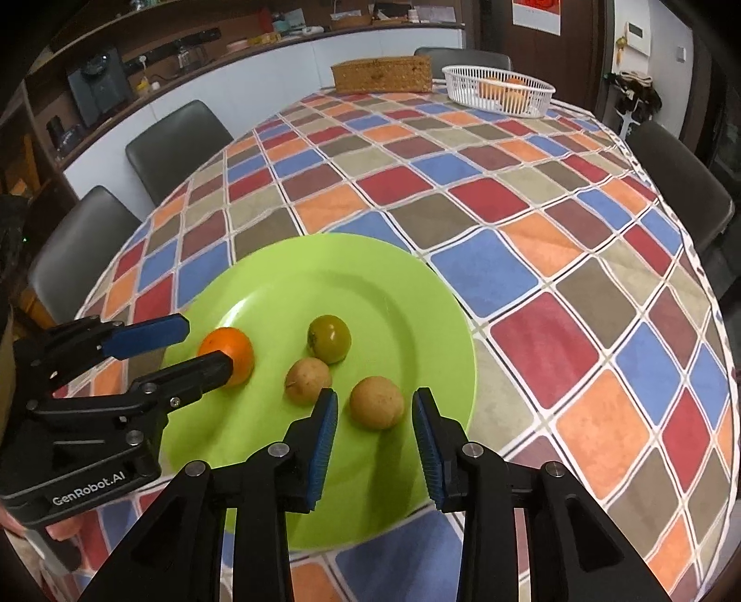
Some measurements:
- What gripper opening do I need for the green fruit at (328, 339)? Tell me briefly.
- Just about 2.7 centimeters.
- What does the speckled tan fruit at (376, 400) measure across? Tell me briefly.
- 2.8 centimeters, roughly.
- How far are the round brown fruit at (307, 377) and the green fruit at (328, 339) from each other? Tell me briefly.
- approx 2.5 centimeters
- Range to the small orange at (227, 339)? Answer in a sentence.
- It's roughly 15.9 centimeters from the lens.
